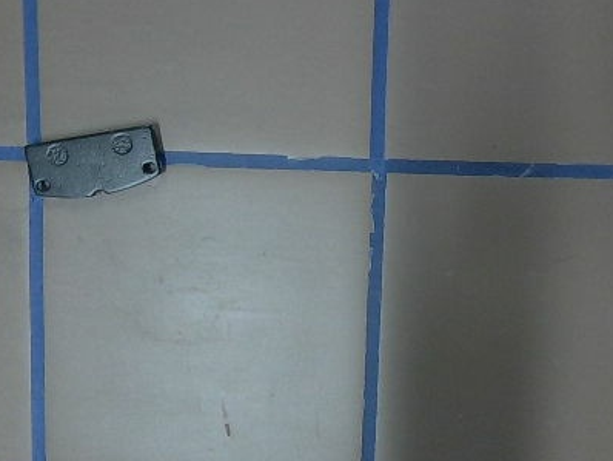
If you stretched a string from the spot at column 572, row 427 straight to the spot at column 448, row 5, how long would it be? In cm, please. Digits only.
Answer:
31.0
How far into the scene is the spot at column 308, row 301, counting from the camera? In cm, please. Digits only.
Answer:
50.8
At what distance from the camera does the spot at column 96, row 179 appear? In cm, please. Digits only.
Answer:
50.2
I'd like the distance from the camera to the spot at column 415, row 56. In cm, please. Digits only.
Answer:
48.7
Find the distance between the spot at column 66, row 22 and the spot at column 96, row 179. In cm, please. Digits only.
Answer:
10.8
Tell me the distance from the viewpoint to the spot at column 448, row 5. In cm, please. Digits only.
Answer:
48.2
